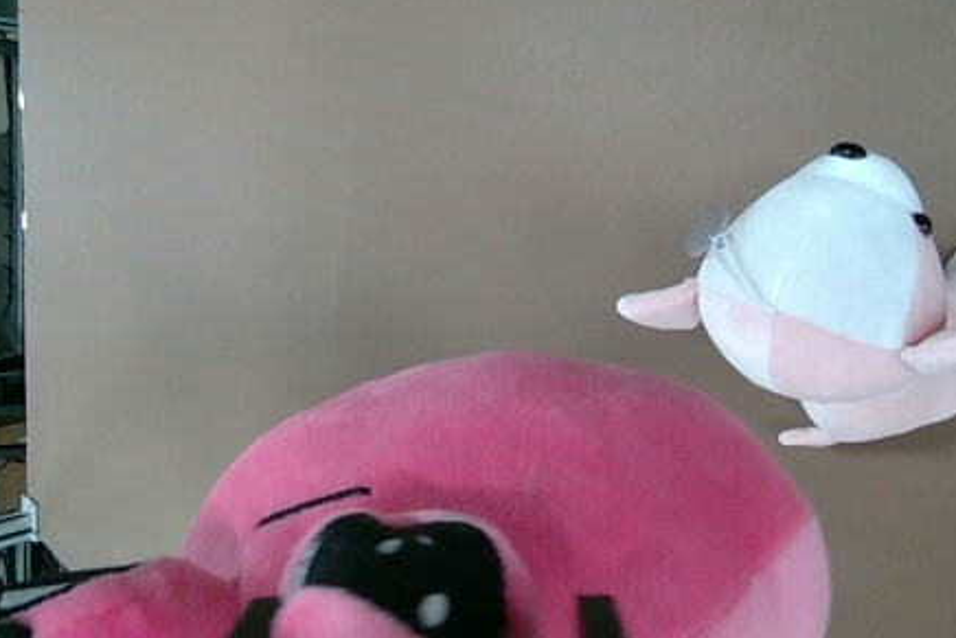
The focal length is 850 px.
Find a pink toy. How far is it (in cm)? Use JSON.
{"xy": [827, 299], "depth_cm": 34.5}
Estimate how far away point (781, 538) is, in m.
0.185
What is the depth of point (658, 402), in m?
0.200
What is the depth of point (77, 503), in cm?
128.0
